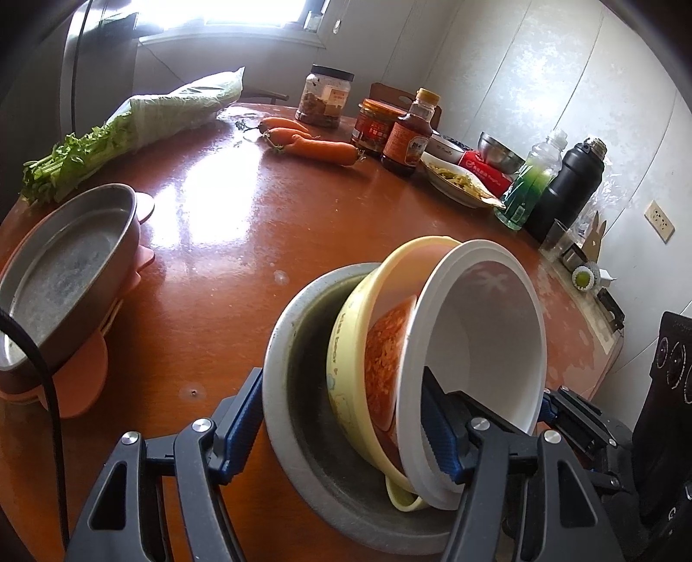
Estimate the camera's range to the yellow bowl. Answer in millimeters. Around 83 millimeters
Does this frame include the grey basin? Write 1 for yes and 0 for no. 1
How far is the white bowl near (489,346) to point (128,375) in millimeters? Around 197 millimeters
